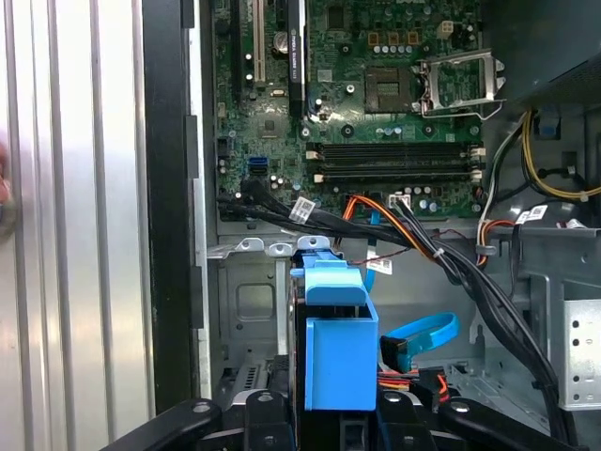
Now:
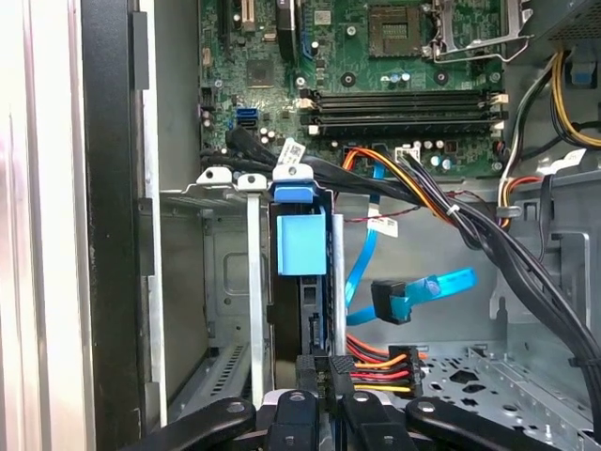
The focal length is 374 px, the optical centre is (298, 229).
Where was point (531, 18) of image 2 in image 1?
[504, 85]
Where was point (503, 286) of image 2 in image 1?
[480, 318]
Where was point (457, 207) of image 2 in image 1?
[442, 250]
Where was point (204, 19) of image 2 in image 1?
[219, 75]
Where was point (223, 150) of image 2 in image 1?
[238, 195]
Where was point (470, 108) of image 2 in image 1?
[454, 157]
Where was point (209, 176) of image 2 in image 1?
[246, 245]
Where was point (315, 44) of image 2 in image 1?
[318, 101]
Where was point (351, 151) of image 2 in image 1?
[352, 199]
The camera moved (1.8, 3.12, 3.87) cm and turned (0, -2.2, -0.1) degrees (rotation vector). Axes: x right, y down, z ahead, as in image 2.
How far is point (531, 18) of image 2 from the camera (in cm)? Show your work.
Match in image 1: (504, 85)
Lens distortion: small
Corrected for the turn = (504, 85) rotated by (0, 2.2, 0.1) degrees = (523, 82)
Disparity in y = 82 - 18 = 64 px
Pixels from centre = 82 - 229 = -147 px
Depth = (focal length * move down - pixels from centre * move ahead) / disparity = (374 * 3.12 - (-147) * 3.87) / 64 = (1166.88 - (-568.89)) / 64 = 1735.77 / 64 = 27.1 cm
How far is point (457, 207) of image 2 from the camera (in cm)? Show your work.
Match in image 1: (442, 250)
Lens distortion: small
Corrected for the turn = (442, 250) rotated by (0, 2.2, 0.1) degrees = (459, 251)
Disparity in y = 251 - 207 = 44 px
Pixels from centre = 251 - 229 = 22 px
Depth = (focal length * move down - pixels from centre * move ahead) / disparity = (374 * 3.12 - 22 * 3.87) / 44 = (1166.88 - 85.14) / 44 = 1081.74 / 44 = 24.6 cm
